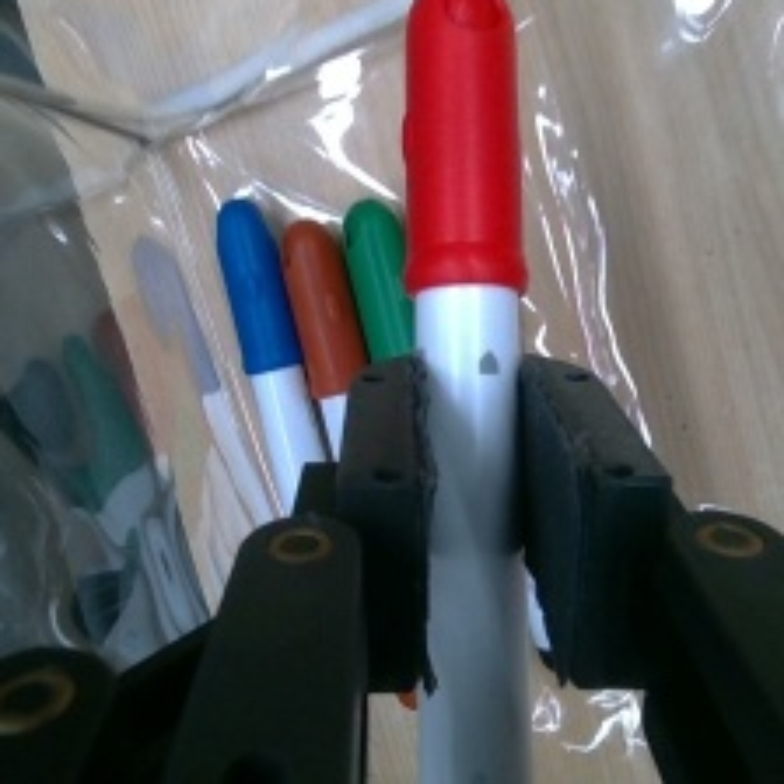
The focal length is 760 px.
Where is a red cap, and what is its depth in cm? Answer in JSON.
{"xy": [460, 127], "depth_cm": 11.3}
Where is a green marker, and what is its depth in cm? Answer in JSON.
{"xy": [372, 229], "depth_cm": 19.4}
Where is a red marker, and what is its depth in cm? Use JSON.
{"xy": [463, 253], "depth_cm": 10.8}
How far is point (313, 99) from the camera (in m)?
0.21
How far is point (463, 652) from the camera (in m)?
0.09
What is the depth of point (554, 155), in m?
0.20
